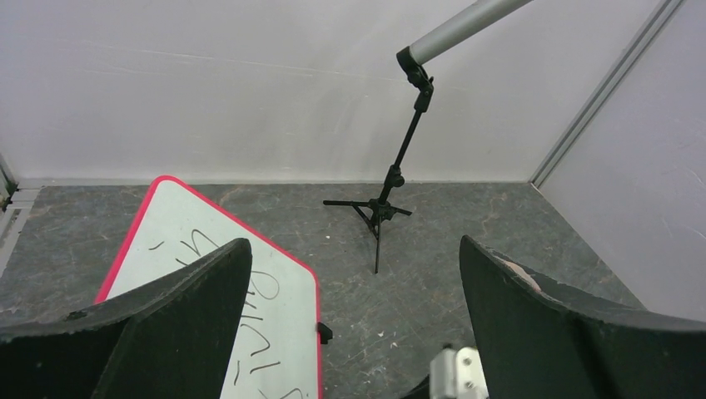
How far does the TCP still need to travel forward to reach the level of the whiteboard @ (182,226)? (Unit: mm)
148 millimeters

Which direction and how far sideways to align the fingertips with the whiteboard? (Unit: mm)
189 millimeters left

